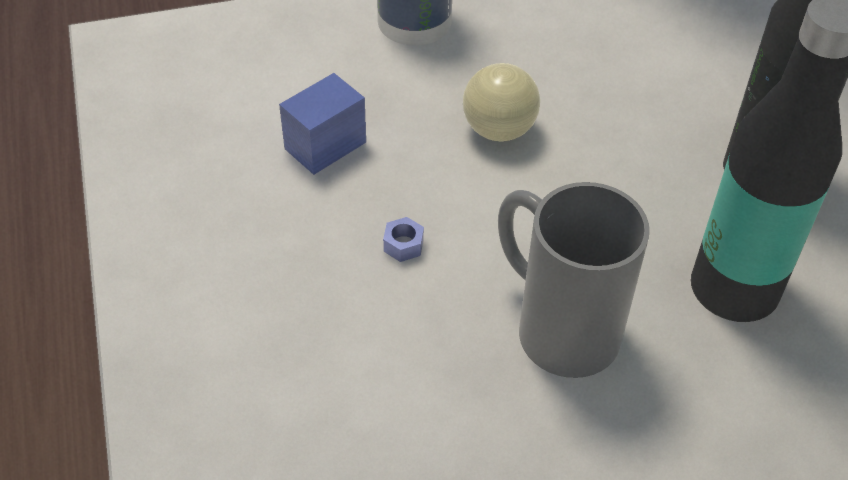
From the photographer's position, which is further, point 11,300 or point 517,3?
point 11,300

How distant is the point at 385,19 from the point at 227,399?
0.35m

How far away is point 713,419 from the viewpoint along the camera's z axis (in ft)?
2.27

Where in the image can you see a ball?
[501, 102]

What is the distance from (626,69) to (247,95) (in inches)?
11.75

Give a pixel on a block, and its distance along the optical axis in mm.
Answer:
(323, 123), 787 mm

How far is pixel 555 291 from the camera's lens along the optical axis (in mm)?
649

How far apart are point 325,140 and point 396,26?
0.15 m

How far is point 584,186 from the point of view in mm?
664

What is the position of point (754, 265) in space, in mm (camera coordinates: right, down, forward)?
(203, 16, 692)

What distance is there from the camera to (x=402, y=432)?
0.68 m

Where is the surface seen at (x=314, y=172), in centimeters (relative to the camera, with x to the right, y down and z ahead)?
(-7.9, -4.9, 81.4)

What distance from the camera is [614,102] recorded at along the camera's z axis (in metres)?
0.87

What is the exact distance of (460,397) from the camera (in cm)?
69.8

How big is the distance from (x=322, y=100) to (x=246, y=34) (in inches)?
5.93

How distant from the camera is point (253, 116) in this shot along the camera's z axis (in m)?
0.85

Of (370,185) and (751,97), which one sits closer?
(751,97)

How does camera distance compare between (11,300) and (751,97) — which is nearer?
(751,97)

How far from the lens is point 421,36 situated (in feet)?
2.96
